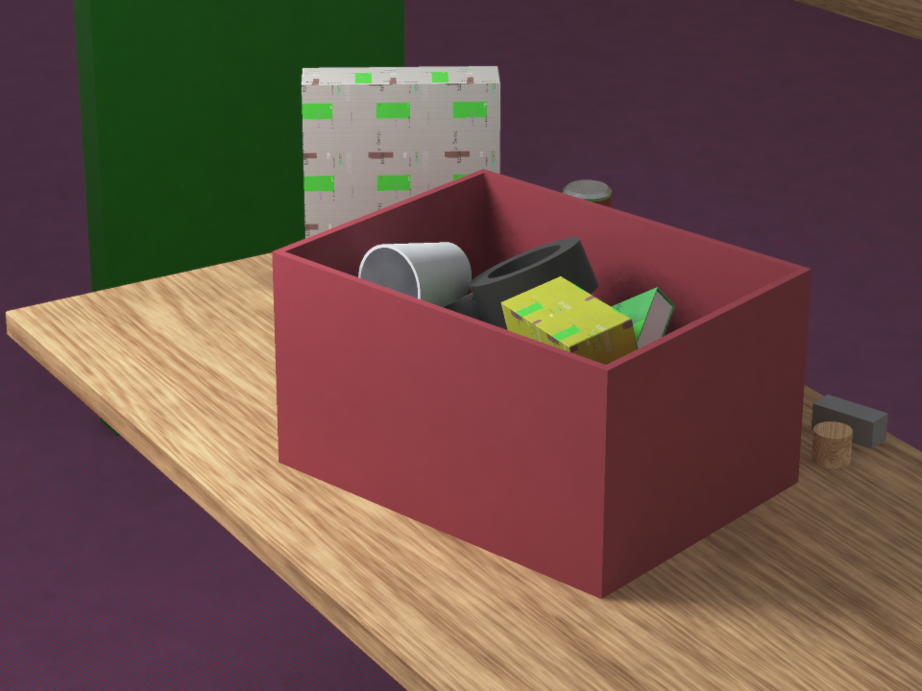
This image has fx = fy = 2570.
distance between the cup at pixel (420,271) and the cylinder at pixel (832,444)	43 cm.
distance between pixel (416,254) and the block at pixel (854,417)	47 cm.
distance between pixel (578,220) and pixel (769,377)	28 cm.
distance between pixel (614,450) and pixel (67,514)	202 cm.
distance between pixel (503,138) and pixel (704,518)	340 cm.
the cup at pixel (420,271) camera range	241 cm.
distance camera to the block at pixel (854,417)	252 cm.
